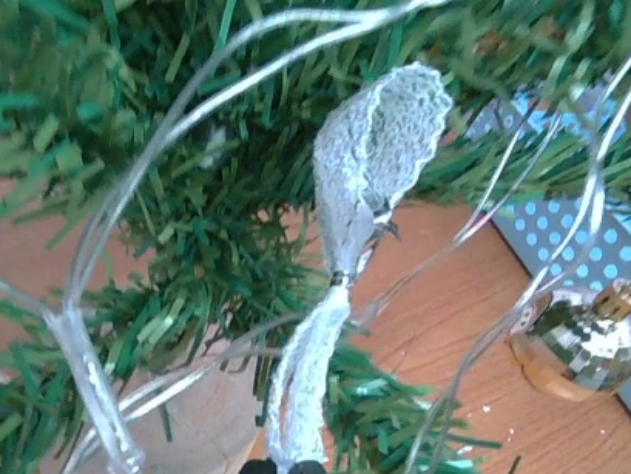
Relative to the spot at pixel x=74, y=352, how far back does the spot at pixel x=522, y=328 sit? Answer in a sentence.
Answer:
The spot at pixel x=522, y=328 sits 5.2 inches further back.
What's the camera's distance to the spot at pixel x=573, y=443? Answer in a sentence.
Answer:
It's about 13.4 inches away.
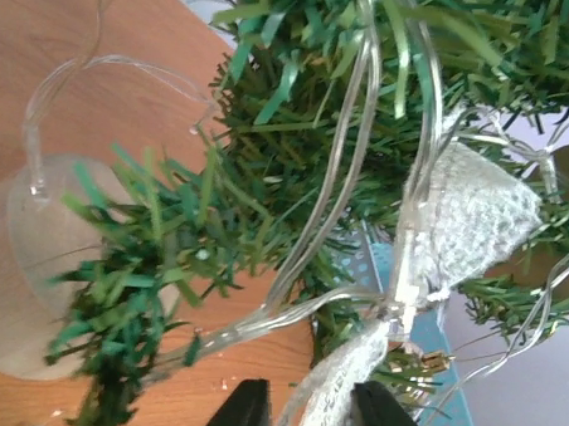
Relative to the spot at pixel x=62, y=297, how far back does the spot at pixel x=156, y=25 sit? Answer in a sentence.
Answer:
The spot at pixel x=156, y=25 sits 11.5 inches further back.
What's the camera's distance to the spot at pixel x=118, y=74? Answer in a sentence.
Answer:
It's about 15.3 inches away.
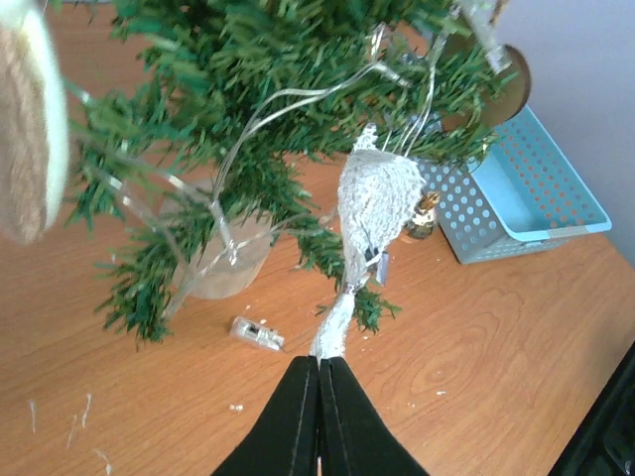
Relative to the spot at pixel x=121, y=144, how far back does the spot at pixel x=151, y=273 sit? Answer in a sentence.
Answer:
The spot at pixel x=151, y=273 sits 1.3 inches further back.
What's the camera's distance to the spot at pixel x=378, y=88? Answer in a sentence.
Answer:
It's about 7.5 inches away.
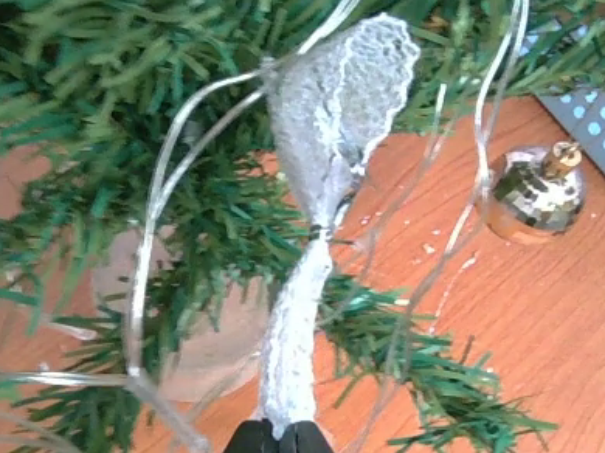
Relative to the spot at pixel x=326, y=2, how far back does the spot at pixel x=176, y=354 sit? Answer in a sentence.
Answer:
The spot at pixel x=176, y=354 sits 1.0 inches further back.
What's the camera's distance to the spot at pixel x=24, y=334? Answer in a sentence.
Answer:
It's about 12.2 inches away.
